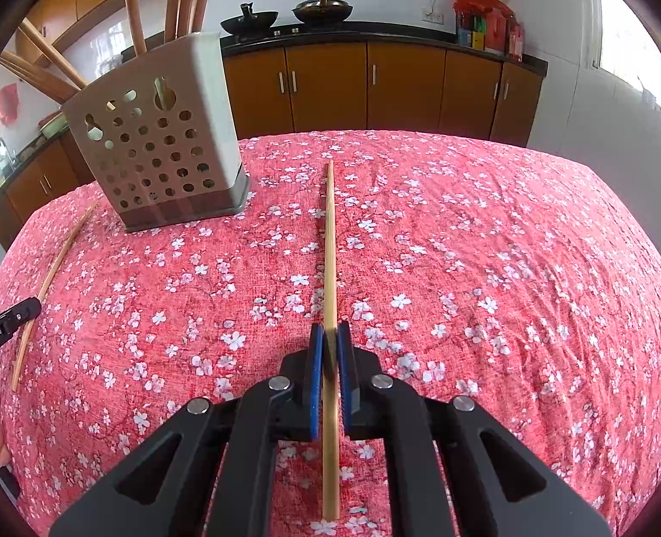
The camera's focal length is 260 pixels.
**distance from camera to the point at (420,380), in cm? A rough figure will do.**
I'd say 11 cm.

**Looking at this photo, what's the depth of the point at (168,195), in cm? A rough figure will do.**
It's about 18 cm away.

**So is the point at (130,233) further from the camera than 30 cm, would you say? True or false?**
false

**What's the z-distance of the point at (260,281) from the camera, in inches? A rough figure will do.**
Maybe 6 in.

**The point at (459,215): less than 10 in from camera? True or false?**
true

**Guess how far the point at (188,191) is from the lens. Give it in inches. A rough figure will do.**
It's about 7 in away.

